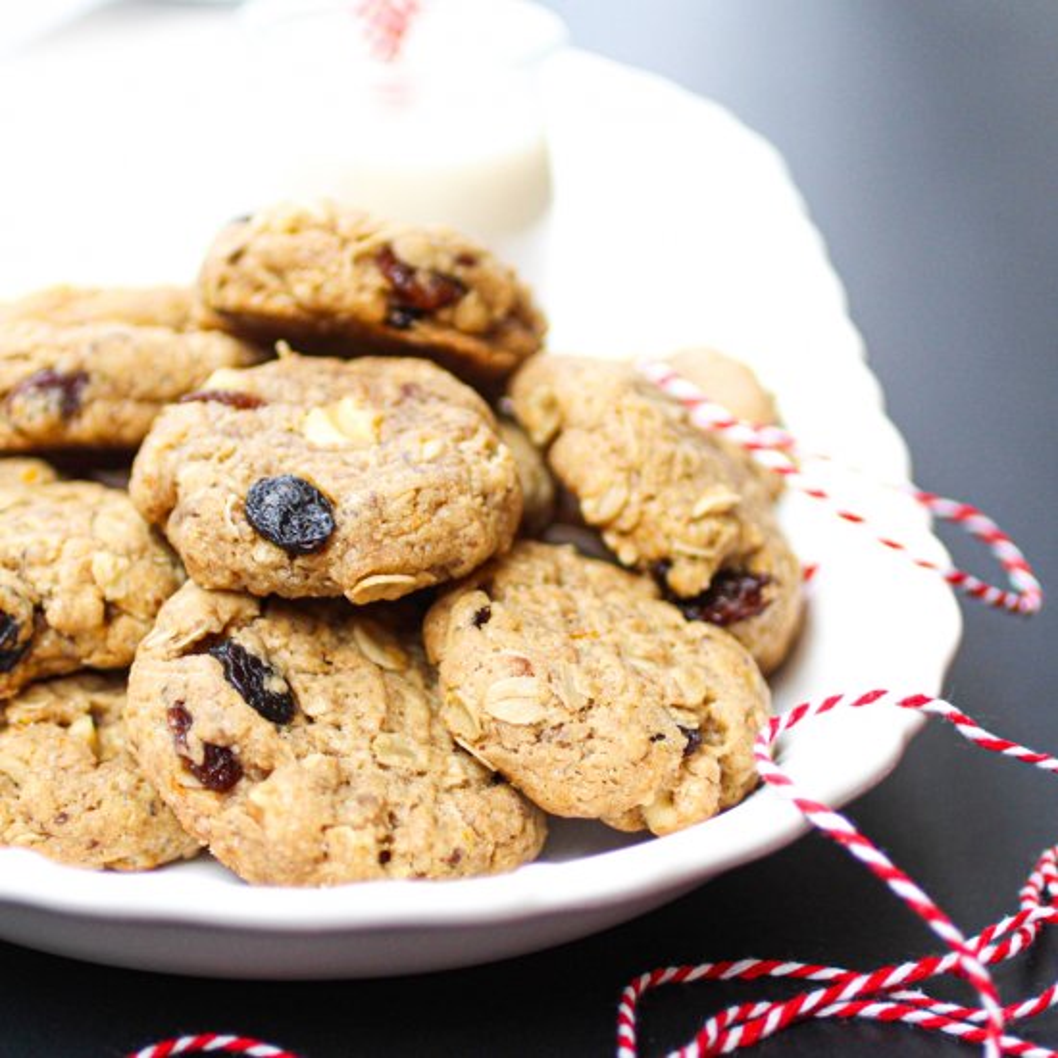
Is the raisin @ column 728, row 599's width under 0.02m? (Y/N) Y
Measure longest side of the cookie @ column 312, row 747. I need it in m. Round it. 0.06m
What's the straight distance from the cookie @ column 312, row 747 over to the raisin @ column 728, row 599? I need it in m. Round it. 0.08m
